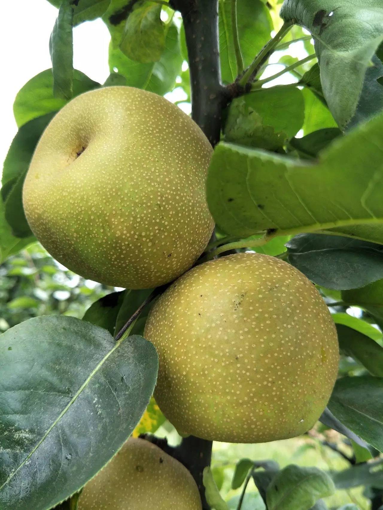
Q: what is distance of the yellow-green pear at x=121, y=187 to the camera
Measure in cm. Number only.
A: 26.5
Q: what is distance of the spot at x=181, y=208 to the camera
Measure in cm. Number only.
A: 27.6
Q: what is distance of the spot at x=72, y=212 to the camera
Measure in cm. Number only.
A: 26.8
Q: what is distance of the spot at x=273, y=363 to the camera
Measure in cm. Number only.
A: 25.9
